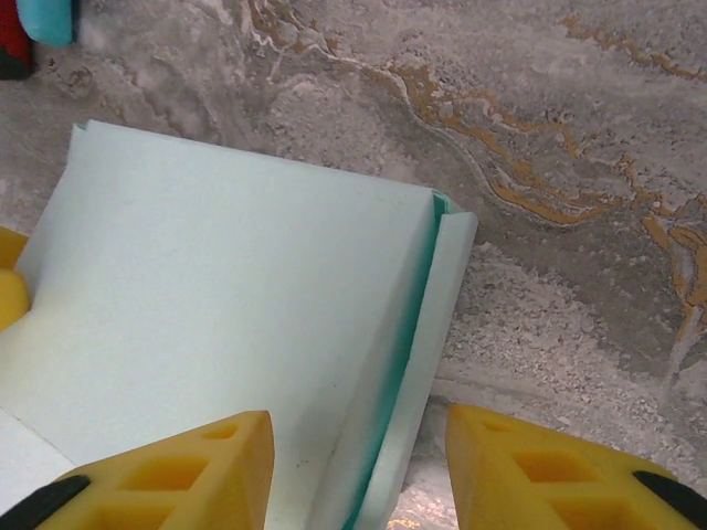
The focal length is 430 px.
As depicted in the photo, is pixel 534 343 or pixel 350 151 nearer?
pixel 534 343

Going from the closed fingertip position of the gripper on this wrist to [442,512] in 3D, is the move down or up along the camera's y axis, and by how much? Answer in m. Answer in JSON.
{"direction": "down", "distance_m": 0.049}

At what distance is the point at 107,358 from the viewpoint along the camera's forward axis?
13.6cm

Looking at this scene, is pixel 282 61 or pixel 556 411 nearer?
pixel 556 411

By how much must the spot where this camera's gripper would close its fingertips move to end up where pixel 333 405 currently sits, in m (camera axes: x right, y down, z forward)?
(-0.006, -0.002, 0.010)

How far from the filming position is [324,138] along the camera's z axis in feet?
0.55

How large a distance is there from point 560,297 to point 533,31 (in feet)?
0.28

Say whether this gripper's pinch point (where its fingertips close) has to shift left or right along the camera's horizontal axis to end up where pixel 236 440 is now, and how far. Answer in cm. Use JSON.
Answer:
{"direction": "left", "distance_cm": 2.2}

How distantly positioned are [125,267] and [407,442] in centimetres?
10.4

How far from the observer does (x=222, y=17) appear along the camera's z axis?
7.50 inches

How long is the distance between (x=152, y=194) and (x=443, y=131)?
3.93 inches

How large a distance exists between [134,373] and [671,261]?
0.16 m

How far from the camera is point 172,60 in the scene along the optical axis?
0.20 m

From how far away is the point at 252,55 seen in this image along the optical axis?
18.3 cm

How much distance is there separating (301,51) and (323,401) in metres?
0.14

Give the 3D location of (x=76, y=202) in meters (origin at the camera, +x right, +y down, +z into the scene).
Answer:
(-0.102, -0.023, 0.156)

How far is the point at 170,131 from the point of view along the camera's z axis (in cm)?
20.4

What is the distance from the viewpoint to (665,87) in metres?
0.12

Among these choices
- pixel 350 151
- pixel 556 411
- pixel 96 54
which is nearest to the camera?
pixel 556 411

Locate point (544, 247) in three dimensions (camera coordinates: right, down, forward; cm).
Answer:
(5.9, -0.5, 13.3)

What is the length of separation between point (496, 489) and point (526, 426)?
19 mm

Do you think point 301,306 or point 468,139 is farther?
point 468,139

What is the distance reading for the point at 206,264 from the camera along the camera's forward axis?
0.419 ft

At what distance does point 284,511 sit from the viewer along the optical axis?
10.3 centimetres

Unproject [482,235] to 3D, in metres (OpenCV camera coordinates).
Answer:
(0.042, -0.010, 0.141)

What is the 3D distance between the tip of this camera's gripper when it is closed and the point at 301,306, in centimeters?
3.5

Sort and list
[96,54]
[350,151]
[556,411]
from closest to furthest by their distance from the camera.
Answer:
1. [556,411]
2. [350,151]
3. [96,54]
